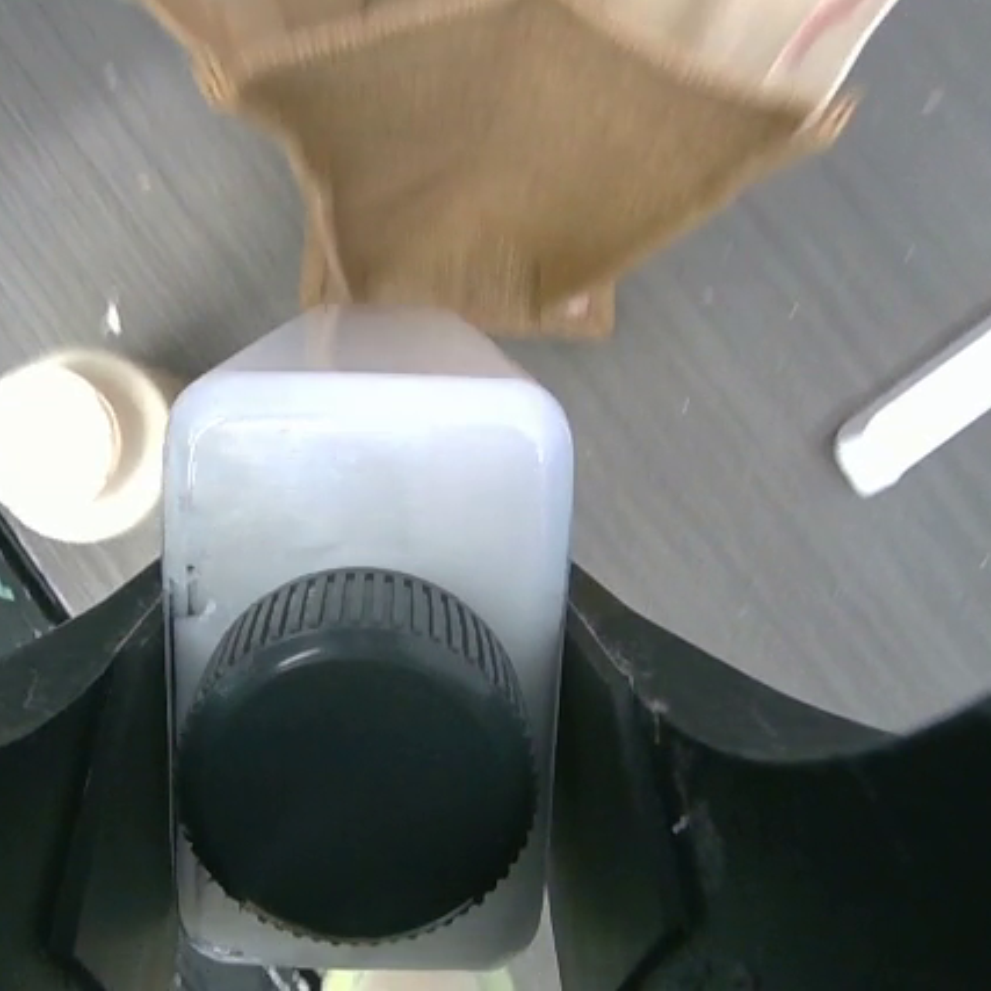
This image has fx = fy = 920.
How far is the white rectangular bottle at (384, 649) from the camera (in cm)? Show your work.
Actual size ≈ 4.5 cm
Edges: (165, 649), (562, 649)
Size in the image = 562 - 165 = 397 px
Distance from the camera = focal length * actual size / size in the image = 920 * 4.5 / 397 = 10.4 cm
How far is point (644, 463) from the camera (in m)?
0.442
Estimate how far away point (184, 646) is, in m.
0.103
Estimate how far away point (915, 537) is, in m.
0.439
